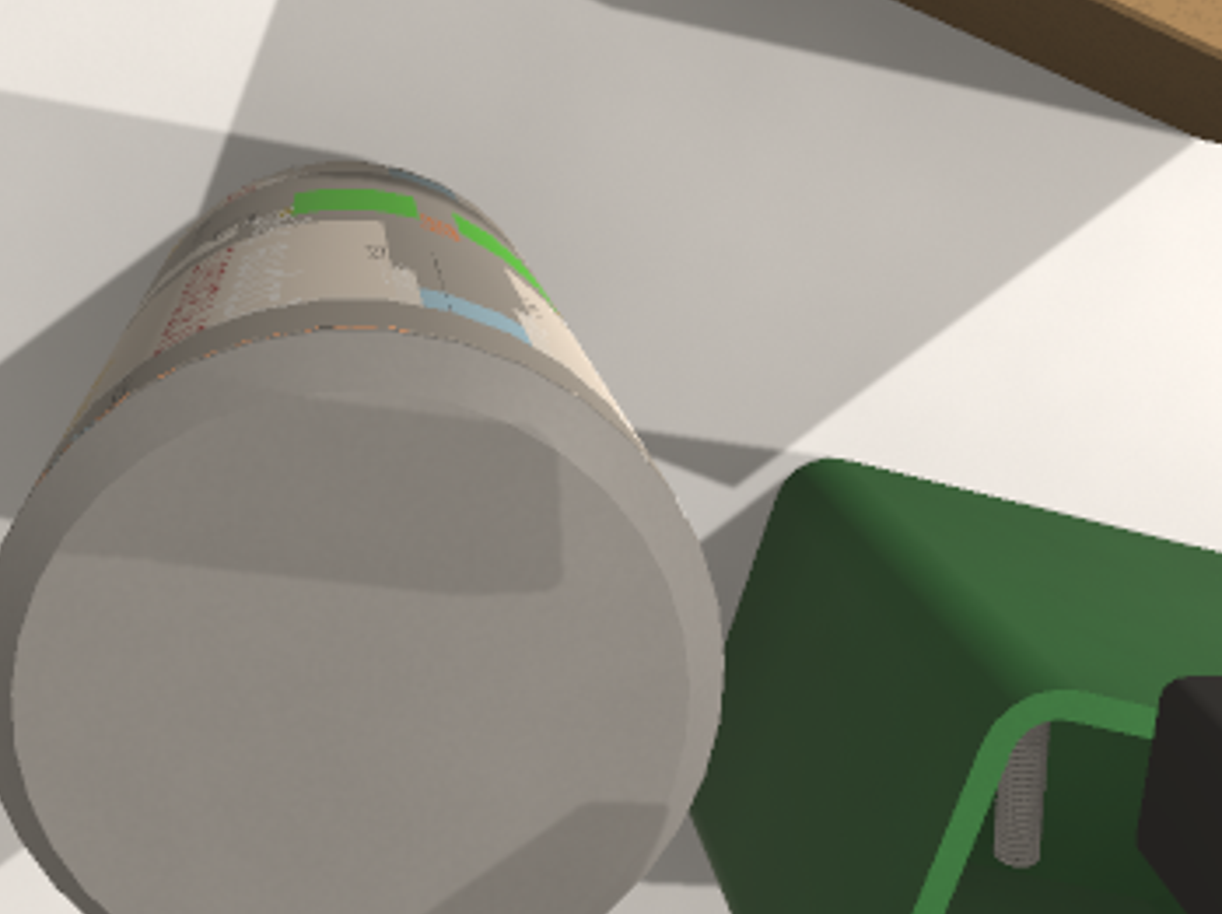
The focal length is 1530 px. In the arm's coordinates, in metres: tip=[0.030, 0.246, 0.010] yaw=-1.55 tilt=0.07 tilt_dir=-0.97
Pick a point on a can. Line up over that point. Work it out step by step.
Can: at (348, 614)
Going straight down, the gripper lands at: (338, 614)
Error right in the picture ≈ 0.000 m
Error up in the picture ≈ 0.000 m
Picture right, in the arm's axes = (cos(yaw), sin(yaw)) = (cos(-1.55), sin(-1.55)) = (0.021, -1.000)
Picture up, in the arm's axes = (-sin(yaw), cos(yaw)) = (1.000, 0.021)
Move = error right × picture right + error up × picture up = 0.000 × (0.021, -1.000) + 0.000 × (1.000, 0.021) = (0.000, 0.000) m
Target = tip + move = (0.030, 0.246) + (0.000, 0.000) = (0.030, 0.246) m
Distance to move = √(0.000² + 0.000²) = 0.000 m
Lined up already (within 0.02 m)? 0.000 < 0.02, so yes
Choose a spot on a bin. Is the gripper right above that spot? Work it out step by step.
Bin: at (901, 765)
Going straight down, the gripper lands at: (338, 614)
Error right in the picture ≈ 0.070 m
Error up in the picture ≈ -0.045 m
Picture right, in the arm's axes = (cos(yaw), sin(yaw)) = (cos(-1.55), sin(-1.55)) = (0.021, -1.000)
Picture up, in the arm's axes = (-sin(yaw), cos(yaw)) = (1.000, 0.021)
Move = error right × picture right + error up × picture up = 0.070 × (0.021, -1.000) + (-0.045) × (1.000, 0.021) = (-0.044, -0.071) m
Target = tip + move = (0.030, 0.246) + (-0.044, -0.071) = (-0.014, 0.175) m
Distance to move = √((-0.044)² + (-0.071)²) = 0.084 m
Lined up (within 0.02 m)? 0.084 ≥ 0.02, so no
